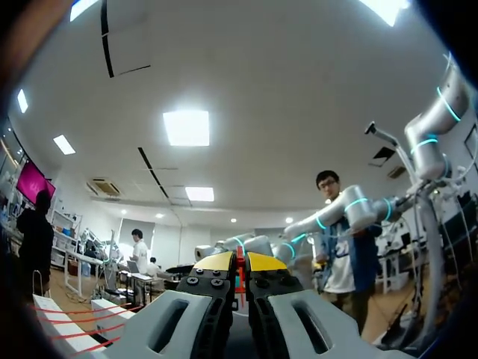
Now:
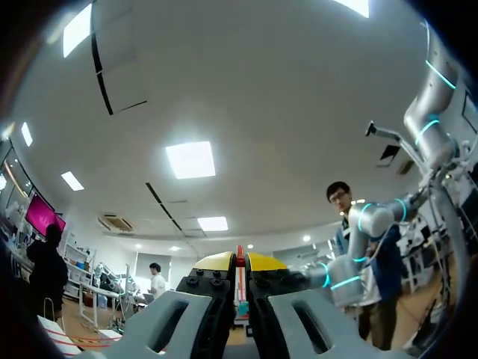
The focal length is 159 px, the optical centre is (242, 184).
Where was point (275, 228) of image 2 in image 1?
[261, 205]
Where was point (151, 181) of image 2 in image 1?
[143, 146]
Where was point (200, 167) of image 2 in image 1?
[196, 136]
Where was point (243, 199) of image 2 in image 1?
[233, 172]
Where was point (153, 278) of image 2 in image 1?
[135, 245]
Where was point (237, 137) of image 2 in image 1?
[236, 111]
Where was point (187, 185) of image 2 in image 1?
[180, 152]
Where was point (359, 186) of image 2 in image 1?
[349, 178]
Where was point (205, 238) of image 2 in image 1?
[190, 208]
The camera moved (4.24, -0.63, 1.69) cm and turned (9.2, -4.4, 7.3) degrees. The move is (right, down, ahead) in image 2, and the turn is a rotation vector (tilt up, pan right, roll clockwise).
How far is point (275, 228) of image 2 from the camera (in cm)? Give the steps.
Match in image 1: (261, 205)
Lens distortion: small
Corrected for the turn = (261, 205) rotated by (-9.2, 4.4, -7.3) degrees = (279, 229)
Parallax in x = 279 − 275 = 4 px, too small to triangulate
Estimated depth ≈ 379.3 cm
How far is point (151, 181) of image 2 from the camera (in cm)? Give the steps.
Match in image 1: (143, 146)
Lens distortion: too large to triangulate
Estimated depth ≈ 221.4 cm
